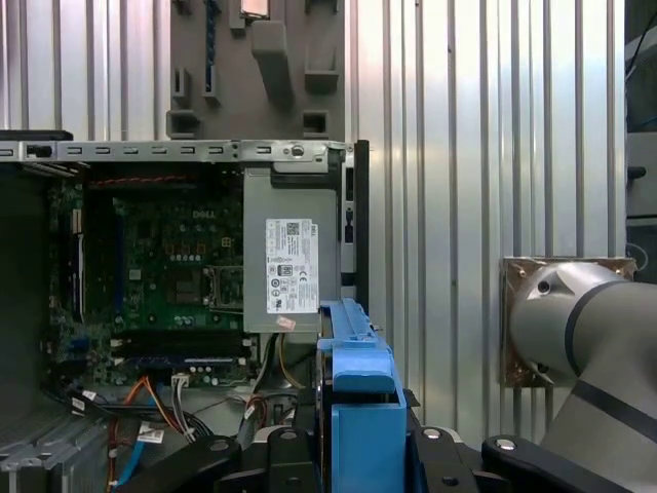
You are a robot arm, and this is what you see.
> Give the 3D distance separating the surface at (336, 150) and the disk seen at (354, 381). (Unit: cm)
Around 24.2 cm
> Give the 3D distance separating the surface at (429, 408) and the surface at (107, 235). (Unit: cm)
Around 42.8 cm
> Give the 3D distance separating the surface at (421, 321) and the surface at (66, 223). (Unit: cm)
Around 43.7 cm
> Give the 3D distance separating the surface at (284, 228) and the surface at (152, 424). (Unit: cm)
Around 27.4 cm
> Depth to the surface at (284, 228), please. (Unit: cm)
Around 33.6 cm
